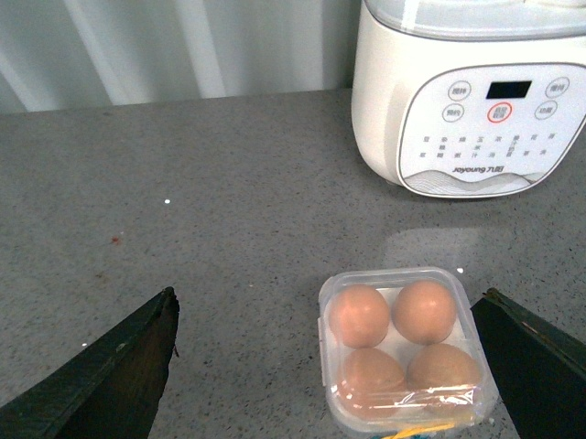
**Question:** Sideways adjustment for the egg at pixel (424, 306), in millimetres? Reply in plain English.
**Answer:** The TCP must translate sideways to align with the egg at pixel (424, 306), by 78 millimetres to the right.

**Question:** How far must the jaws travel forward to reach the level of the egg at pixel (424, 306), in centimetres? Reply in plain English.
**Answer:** Counting only the direction the gripper points, the egg at pixel (424, 306) is ahead of the jaw tips by 10.3 centimetres.

